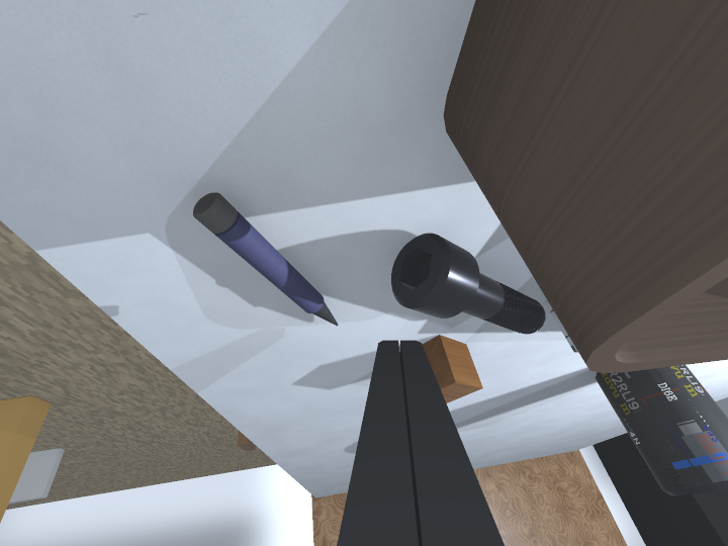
how far do I still have to push forward to be even with the bolt at x=458, y=286

16 millimetres

how far do I still have to push forward to be even with the block at x=452, y=367

43 millimetres

how far do I still have to push forward to be even with the pen at x=259, y=253

19 millimetres

how far do I still have to push forward to be even with the can at x=672, y=427

57 millimetres

how far do I still have to push forward to be even with the point at x=128, y=187

19 millimetres

how far do I still have to push forward to be even with the point at x=282, y=44

20 millimetres

Distance of the point at x=23, y=91 from the gripper fingertips?

121 millimetres

Relative to where the hand is now, is the can at x=672, y=427 left or right?

right

